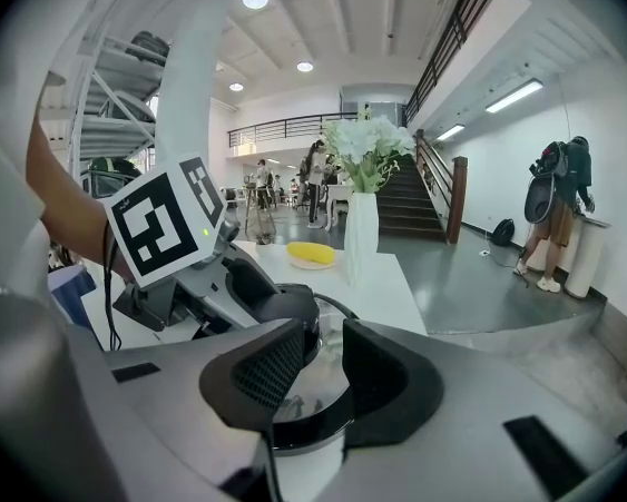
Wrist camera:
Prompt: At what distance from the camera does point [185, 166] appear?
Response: about 0.087 metres

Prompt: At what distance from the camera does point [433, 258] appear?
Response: about 1.757 metres

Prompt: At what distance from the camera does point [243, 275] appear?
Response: about 0.187 metres

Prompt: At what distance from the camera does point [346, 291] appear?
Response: about 0.370 metres

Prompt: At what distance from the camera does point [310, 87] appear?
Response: about 4.689 metres

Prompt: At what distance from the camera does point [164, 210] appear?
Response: about 0.075 metres

